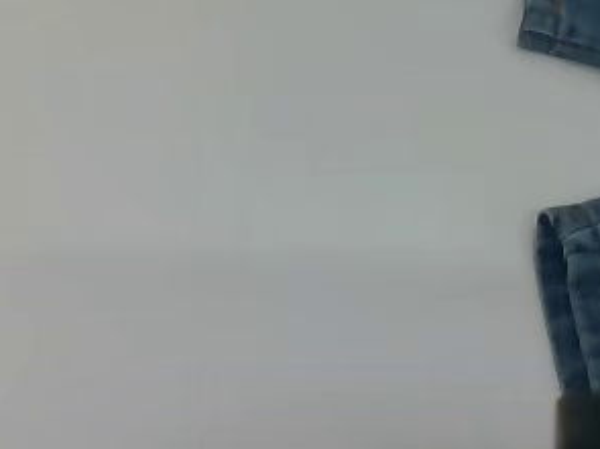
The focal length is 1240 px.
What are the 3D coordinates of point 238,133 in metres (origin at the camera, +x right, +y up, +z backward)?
(-0.027, 0.040, -0.550)

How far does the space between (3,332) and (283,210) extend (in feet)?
0.392

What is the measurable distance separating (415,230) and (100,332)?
0.430 ft

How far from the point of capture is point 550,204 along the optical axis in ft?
1.684

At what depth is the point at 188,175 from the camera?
539mm

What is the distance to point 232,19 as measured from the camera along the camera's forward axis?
1.938ft

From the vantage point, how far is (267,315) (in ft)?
1.622

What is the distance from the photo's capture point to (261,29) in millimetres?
585

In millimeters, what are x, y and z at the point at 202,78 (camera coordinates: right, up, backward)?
(-44, 66, -571)

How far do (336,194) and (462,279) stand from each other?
6.8cm

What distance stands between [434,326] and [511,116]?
112 millimetres

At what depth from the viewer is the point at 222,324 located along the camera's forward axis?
0.494 meters

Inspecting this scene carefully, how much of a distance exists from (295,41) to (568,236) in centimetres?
16.4

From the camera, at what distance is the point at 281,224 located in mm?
519

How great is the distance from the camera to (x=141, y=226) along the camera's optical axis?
0.525 meters

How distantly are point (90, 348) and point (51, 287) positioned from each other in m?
0.034

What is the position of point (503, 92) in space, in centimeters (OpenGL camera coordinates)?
(9.1, 5.9, -55.1)

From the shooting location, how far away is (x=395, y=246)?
50.7 cm
